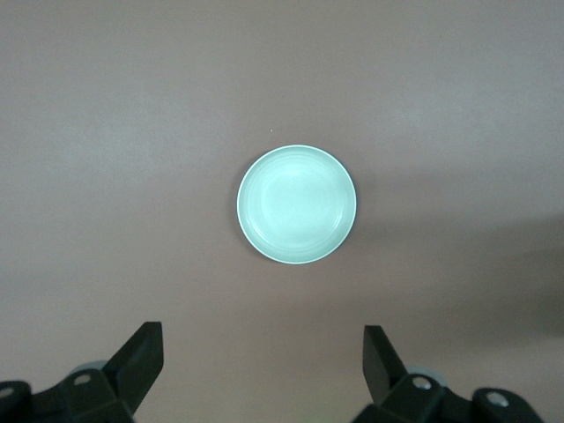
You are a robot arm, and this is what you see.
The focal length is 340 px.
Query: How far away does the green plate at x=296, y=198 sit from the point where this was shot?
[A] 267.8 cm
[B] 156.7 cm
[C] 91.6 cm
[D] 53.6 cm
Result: [D] 53.6 cm
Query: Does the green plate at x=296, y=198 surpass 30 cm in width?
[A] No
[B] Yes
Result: [A] No
